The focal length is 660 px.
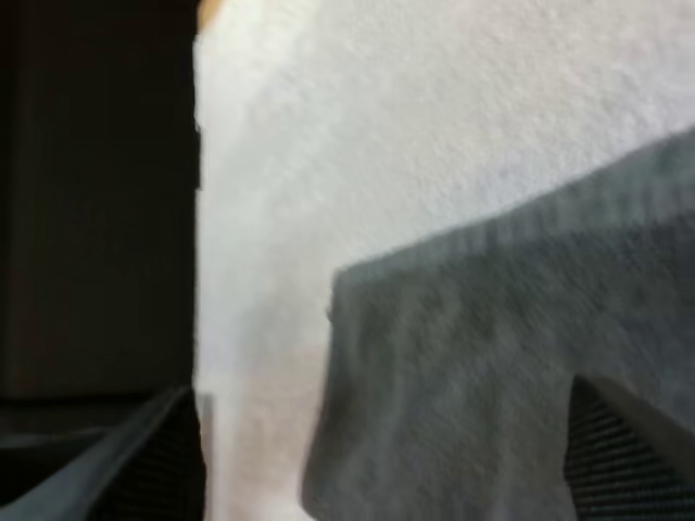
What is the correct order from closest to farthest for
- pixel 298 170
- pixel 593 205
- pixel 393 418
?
pixel 593 205, pixel 393 418, pixel 298 170

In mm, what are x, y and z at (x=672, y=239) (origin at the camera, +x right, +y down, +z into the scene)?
(96, -9, 202)

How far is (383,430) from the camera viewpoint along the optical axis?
0.35 m

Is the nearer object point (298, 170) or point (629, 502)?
point (629, 502)

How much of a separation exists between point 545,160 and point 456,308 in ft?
0.26

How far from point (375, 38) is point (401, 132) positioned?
70 millimetres

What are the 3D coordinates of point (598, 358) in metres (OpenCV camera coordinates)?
(0.082, 0.030, 0.224)

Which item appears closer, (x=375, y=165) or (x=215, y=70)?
(x=375, y=165)

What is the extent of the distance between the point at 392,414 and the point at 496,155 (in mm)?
143

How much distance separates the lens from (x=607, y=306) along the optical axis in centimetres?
22.3

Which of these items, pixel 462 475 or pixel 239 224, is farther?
pixel 239 224

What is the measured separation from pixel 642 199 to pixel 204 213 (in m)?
0.55

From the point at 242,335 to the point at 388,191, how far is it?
25.7cm

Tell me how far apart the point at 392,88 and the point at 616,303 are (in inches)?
7.58

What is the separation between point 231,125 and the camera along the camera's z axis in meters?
0.63

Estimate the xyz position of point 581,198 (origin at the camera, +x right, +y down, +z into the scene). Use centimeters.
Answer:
(8.0, -2.6, 23.7)

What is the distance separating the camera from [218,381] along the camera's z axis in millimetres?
619

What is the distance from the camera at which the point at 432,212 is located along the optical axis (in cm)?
32.2

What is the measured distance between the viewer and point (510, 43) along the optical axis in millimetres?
276

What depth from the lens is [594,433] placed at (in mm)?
102

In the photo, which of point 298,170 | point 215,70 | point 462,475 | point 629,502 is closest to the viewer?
point 629,502

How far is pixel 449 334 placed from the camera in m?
0.30

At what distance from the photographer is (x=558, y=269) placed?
243 mm
